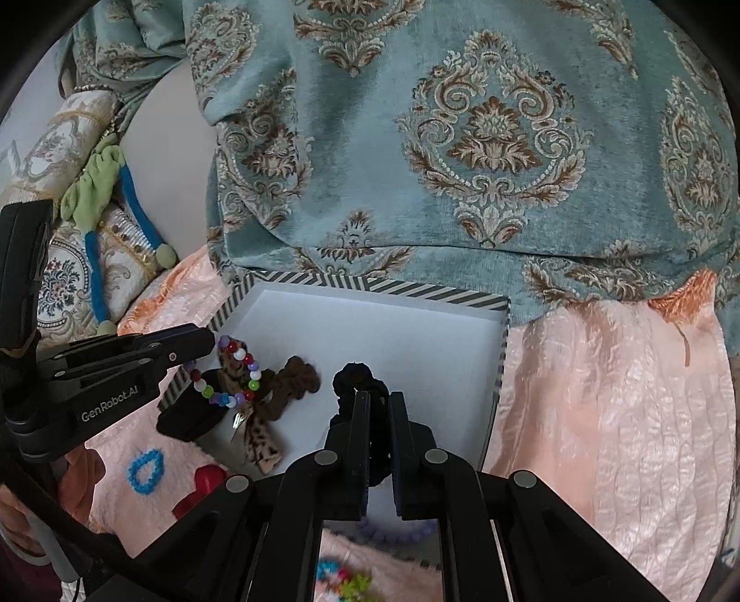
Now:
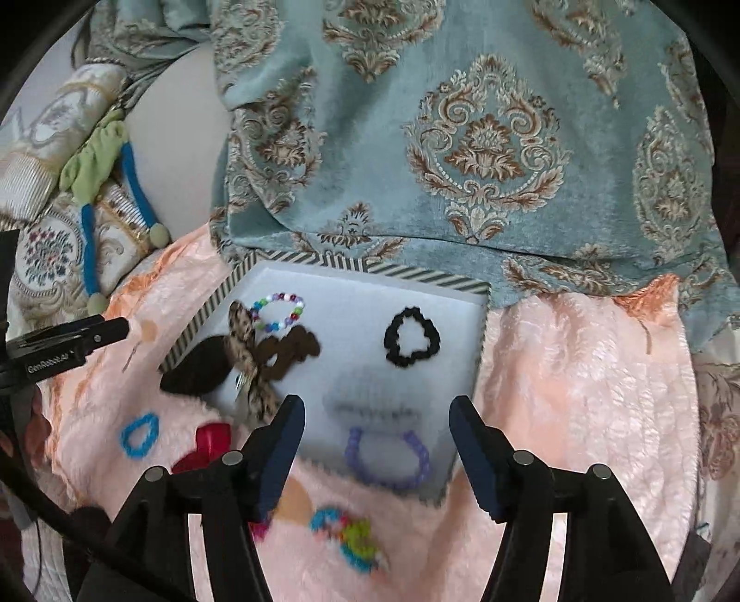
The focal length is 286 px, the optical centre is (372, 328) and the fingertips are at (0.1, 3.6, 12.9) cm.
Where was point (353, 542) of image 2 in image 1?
[350, 597]
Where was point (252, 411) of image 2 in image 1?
[248, 455]
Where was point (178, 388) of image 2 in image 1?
[175, 428]
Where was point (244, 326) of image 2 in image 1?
[237, 362]
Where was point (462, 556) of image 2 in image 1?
out of view
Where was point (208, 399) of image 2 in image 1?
[203, 443]
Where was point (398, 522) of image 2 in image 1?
[401, 576]
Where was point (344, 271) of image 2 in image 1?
[345, 290]
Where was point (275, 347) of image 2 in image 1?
[271, 382]
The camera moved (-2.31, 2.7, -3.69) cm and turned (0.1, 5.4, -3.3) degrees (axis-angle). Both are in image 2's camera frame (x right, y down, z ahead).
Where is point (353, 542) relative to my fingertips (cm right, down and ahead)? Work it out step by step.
Same point in image 1: (350, 597)
Lens distortion: too large to triangulate
Estimated depth ≈ 16.1 cm
Right of the camera ≈ -1.4 cm
Down from the camera ≈ 15.2 cm
From the fingertips = (right, down, depth) - fingertips = (-1.4, 15.2, 16.1) - (0.1, 3.6, 12.9) = (-1.5, 11.6, 3.2) cm
Would closing now pinch that exact spot? no
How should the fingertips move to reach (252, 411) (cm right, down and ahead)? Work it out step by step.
Same point in image 1: (248, 455)
Lens distortion: too large to triangulate
Estimated depth ≈ 24.5 cm
Right of the camera ≈ -11.4 cm
Down from the camera ≈ 7.8 cm
From the fingertips = (right, down, depth) - fingertips = (-11.4, 7.8, 24.5) - (0.1, 3.6, 12.9) = (-11.5, 4.2, 11.6) cm
Would closing now pinch that exact spot? no
